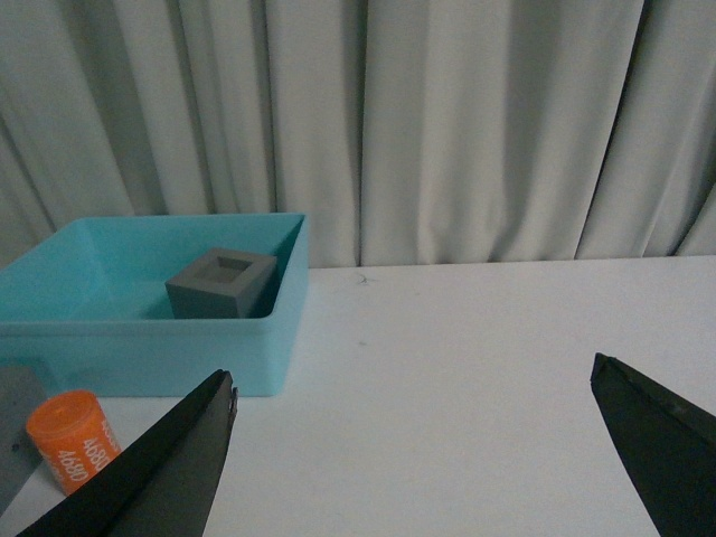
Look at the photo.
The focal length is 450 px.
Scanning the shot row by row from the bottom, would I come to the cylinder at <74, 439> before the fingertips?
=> yes
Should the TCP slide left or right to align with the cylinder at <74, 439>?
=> left
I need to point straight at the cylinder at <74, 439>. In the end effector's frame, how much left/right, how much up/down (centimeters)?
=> 22cm to the left; 20cm down
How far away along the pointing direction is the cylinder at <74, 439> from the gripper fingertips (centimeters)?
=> 14cm
